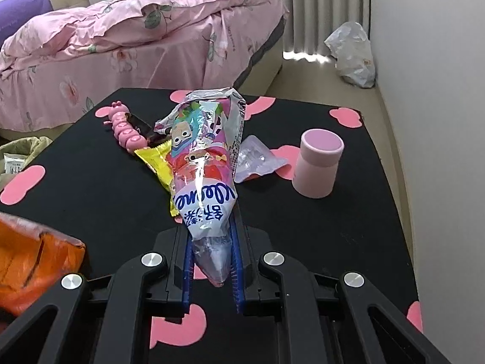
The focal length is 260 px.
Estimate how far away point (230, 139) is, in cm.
13.3
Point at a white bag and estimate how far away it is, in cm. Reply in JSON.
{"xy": [352, 55], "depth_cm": 150.1}
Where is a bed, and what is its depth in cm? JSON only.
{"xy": [133, 42], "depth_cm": 62.7}
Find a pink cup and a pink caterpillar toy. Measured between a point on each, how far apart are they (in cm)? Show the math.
Pink cup: pixel (316, 163), depth ≈ 26.2 cm
Pink caterpillar toy: pixel (125, 127), depth ≈ 39.0 cm
Gap in the image plane ≈ 24.9 cm
Depth gap = 39.0 − 26.2 = 12.8 cm
Distance = √(gap in the image plane² + depth gap²) = √(24.9² + 12.8²) = 28.0 cm
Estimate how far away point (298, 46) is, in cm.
212.9
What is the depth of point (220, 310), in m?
0.187
